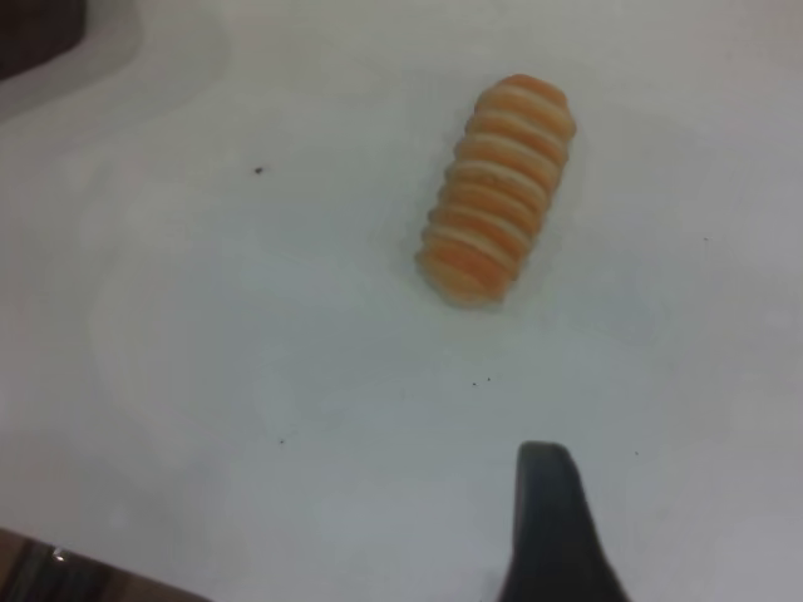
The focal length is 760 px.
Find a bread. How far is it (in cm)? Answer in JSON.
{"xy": [497, 190], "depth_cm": 42.3}
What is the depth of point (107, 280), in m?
0.451
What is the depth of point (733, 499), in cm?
39.8
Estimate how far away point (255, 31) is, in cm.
51.4
